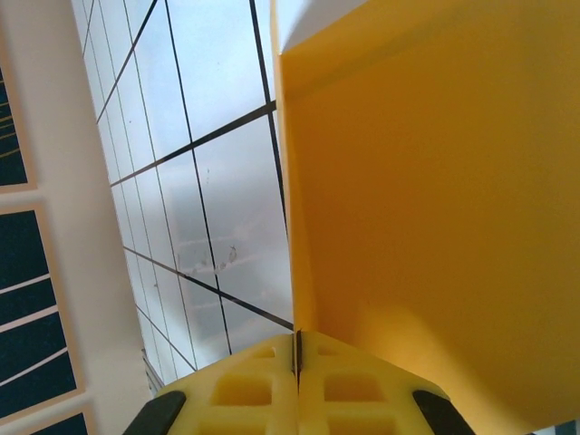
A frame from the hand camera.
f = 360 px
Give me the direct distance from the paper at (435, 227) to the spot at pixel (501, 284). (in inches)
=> 0.8
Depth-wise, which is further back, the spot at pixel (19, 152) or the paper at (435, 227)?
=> spot at pixel (19, 152)
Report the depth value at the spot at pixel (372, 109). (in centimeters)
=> 10.2
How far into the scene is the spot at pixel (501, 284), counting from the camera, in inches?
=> 3.2
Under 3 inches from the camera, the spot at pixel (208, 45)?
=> no
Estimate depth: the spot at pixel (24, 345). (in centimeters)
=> 56.0
